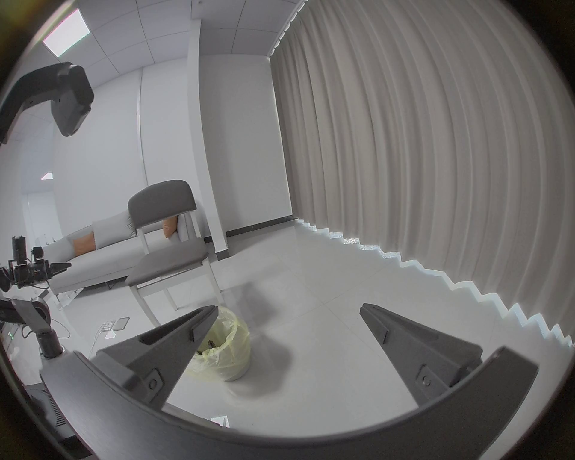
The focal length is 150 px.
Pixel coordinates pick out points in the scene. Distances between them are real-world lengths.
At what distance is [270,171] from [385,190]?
5.647ft

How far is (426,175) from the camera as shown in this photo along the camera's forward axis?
0.705 metres

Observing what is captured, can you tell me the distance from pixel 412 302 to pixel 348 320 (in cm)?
37.2

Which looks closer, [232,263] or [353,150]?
[353,150]

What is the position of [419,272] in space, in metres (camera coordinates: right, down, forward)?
(0.892, 0.284, 0.826)

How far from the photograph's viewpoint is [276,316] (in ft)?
2.518

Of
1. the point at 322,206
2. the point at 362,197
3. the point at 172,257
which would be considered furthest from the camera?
the point at 322,206

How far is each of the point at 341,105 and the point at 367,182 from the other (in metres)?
0.741

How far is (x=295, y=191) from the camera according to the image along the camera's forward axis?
2.289 m

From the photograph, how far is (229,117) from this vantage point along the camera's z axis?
1.848 m

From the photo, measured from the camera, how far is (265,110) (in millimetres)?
2016

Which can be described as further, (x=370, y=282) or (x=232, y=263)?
(x=232, y=263)

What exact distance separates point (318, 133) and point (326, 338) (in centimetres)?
175.9

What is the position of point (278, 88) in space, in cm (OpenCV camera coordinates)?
(-12.5, -213.7, 183.4)

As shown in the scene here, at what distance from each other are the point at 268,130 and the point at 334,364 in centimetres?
267.2

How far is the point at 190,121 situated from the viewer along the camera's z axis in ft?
3.674

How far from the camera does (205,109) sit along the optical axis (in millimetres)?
1672

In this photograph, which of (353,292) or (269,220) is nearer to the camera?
(353,292)

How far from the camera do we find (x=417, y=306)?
598mm

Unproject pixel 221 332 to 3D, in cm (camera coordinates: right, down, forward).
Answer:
(-28.5, 44.0, 56.5)

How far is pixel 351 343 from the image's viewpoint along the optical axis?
0.538 metres

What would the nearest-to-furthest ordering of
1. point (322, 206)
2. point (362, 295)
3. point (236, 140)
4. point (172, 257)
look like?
1. point (172, 257)
2. point (362, 295)
3. point (322, 206)
4. point (236, 140)

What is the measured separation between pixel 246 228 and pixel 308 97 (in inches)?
75.07
